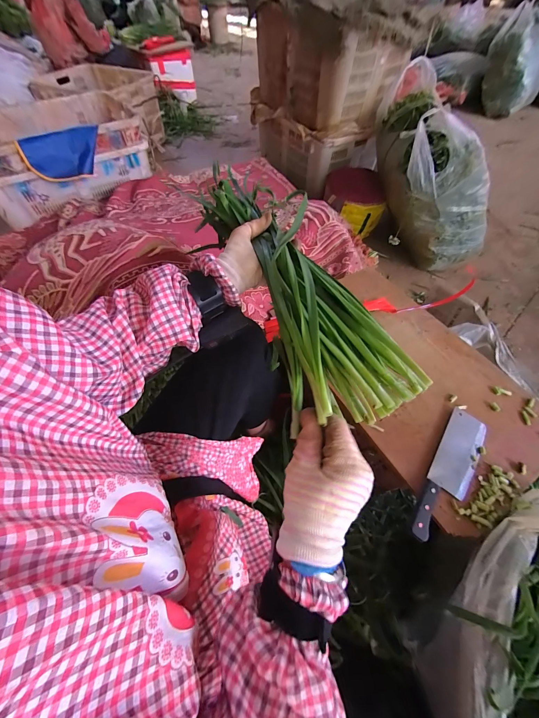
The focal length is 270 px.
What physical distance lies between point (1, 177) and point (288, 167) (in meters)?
1.214

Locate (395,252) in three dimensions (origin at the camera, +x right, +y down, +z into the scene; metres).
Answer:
(0.597, -0.504, 1.273)

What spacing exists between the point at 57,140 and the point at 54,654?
54.25 inches

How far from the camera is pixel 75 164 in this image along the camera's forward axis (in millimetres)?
991

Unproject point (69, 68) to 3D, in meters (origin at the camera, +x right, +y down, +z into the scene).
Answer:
(-1.246, -1.809, 1.675)

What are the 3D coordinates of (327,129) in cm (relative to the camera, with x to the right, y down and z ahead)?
(25.9, -103.4, 121.2)

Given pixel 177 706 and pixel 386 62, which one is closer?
pixel 177 706

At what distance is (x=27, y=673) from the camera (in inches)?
4.63

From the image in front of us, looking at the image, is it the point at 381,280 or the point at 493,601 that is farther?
the point at 381,280

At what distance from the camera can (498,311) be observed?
1.112 meters

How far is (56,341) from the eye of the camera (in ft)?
0.754

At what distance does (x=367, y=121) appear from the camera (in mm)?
1247

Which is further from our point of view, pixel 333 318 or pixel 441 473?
pixel 441 473

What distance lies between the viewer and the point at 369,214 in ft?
4.166

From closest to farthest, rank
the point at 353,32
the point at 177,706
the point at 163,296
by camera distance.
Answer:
the point at 177,706 → the point at 163,296 → the point at 353,32

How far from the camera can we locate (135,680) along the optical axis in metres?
0.165

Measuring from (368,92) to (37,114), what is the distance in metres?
1.407

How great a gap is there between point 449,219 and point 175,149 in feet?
6.295

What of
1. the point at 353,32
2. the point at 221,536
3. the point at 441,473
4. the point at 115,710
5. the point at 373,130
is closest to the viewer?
the point at 115,710

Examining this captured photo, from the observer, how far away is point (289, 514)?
0.237 metres

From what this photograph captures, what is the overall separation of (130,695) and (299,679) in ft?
0.345

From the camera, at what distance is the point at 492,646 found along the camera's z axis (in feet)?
1.142
